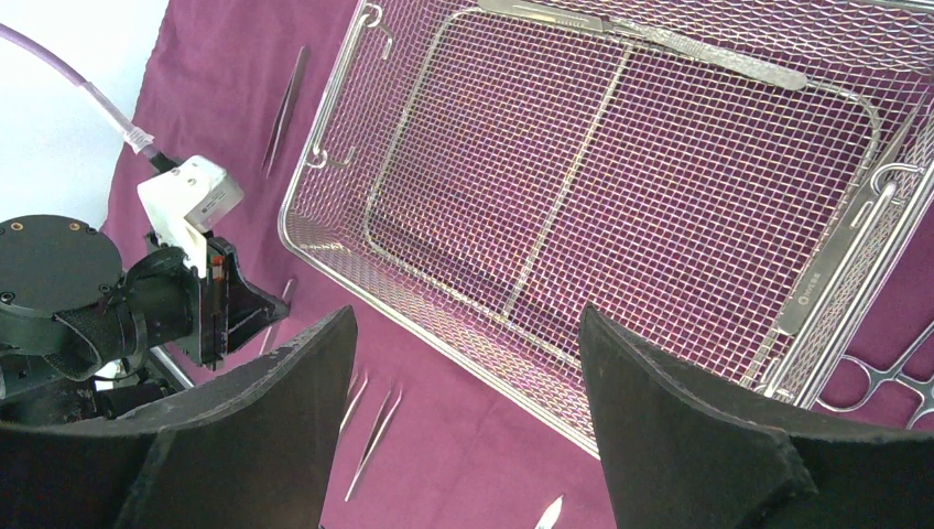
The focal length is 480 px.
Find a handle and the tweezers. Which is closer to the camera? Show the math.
Handle: at (319, 159), depth ≈ 36.0 cm
Tweezers: at (286, 107), depth ≈ 46.4 cm
Depths: 36.0 < 46.4
Answer: handle
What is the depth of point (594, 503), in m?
0.307
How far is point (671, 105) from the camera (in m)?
0.301
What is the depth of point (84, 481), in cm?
4.8
